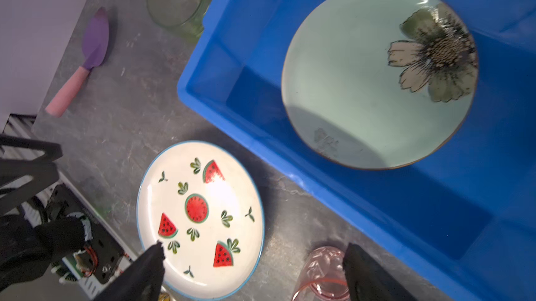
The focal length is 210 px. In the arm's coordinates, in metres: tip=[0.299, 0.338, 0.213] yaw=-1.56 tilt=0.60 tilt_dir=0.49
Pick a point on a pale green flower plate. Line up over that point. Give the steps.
Pale green flower plate: pixel (355, 87)
Where the gripper would land: (295, 186)
Offset right in the image ≈ 0.074 m
Offset up in the image ≈ 0.117 m
Image right, in the arm's axes = (cos(yaw), sin(yaw)) = (cos(-1.56), sin(-1.56)) = (0.011, -1.000)
Image up, in the arm's axes = (-sin(yaw), cos(yaw)) = (1.000, 0.011)
Move = offset right * image right + offset up * image up = 0.074 * (0.011, -1.000) + 0.117 * (1.000, 0.011) = (0.118, -0.073) m
Target = tip + move = (0.299, 0.338) + (0.118, -0.073) = (0.417, 0.265) m
Distance to move = sqrt(0.118^2 + (-0.073)^2) = 0.139 m
Lined up to begin with (within 0.02 m)? 0.139 >= 0.02, so no
